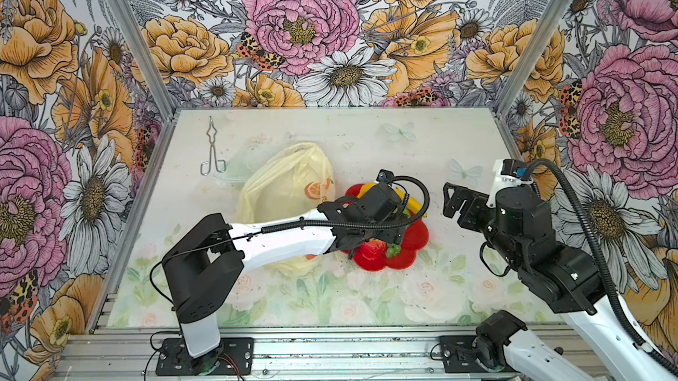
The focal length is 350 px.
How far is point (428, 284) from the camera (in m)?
0.855
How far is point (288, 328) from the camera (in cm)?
81.1
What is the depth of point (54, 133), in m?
0.744
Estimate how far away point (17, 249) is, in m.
0.655
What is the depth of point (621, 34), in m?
0.786
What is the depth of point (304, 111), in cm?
126.8
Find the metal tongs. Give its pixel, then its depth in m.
(211, 132), 1.180 m
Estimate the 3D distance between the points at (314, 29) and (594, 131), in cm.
77.9
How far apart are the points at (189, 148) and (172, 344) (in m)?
0.571
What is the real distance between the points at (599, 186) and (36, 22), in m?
1.295
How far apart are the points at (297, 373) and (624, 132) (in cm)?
89.1
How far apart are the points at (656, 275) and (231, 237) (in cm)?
84.5
